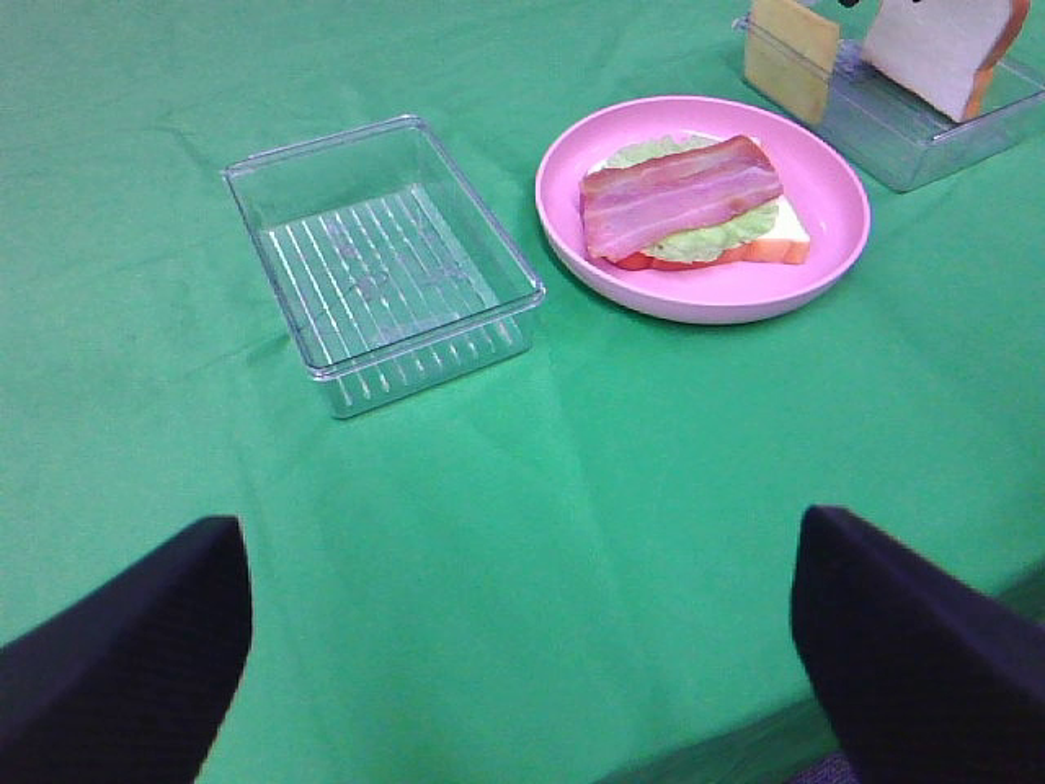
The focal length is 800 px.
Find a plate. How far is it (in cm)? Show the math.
Position in the image: (738, 293)
Opposite edges: (538, 209), (869, 209)
Apparent size = 869 - 538 = 331 px
True size ~ 20.8 cm
Distance = focal length * true size / apparent size = 800 * 20.8 / 331 = 50.3 cm
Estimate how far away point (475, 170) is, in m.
0.582
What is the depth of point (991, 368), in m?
0.466
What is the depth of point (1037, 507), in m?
0.409
